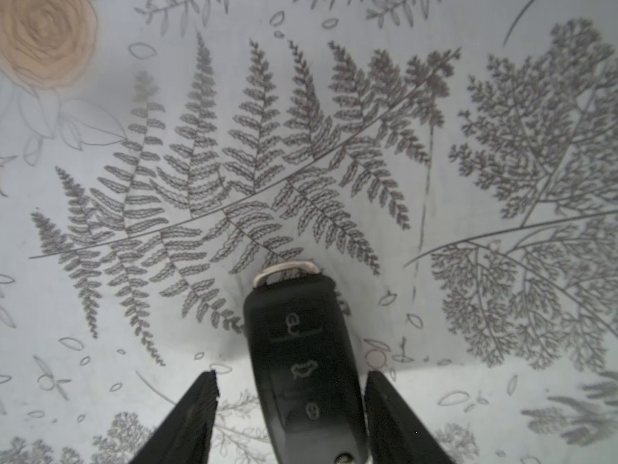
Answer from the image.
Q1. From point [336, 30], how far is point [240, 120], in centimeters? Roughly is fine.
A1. approx. 4 centimeters

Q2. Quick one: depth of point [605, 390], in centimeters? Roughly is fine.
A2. approx. 11 centimeters

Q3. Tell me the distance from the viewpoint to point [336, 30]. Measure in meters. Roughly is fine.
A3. approx. 0.09 meters

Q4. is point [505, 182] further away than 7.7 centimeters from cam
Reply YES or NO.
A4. YES

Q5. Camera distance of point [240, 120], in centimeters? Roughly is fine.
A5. approx. 9 centimeters

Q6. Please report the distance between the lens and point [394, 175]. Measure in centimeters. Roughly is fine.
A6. approx. 10 centimeters

